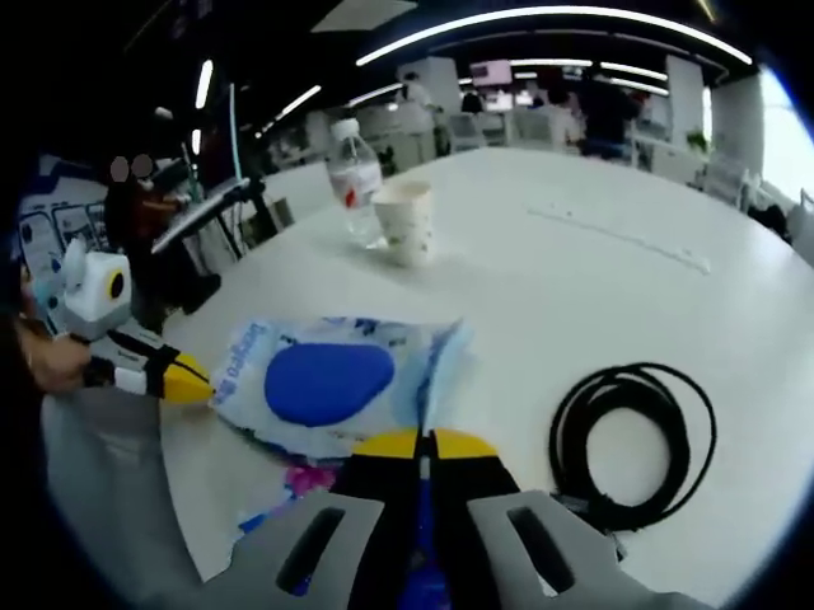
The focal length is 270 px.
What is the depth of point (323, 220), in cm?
51.5
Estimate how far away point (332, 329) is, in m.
0.232
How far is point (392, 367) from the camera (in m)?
0.185
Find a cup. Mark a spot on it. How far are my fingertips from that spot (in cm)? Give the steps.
Where the fingertips would meet: pixel (441, 419), depth ~ 12.8 cm
Cup: pixel (402, 203), depth ~ 24.8 cm
Forward = object depth - fingertip depth = 24.8 - 12.8 = 12.0 cm
Right of the fingertips ~ -2.8 cm
Down from the fingertips ~ -15.8 cm
Distance = sqrt(forward**2 + right**2 + down**2) = sqrt(12.0**2 + (-2.8)**2 + (-15.8)**2) = 20.0 cm
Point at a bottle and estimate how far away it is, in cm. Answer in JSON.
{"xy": [354, 170], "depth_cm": 28.4}
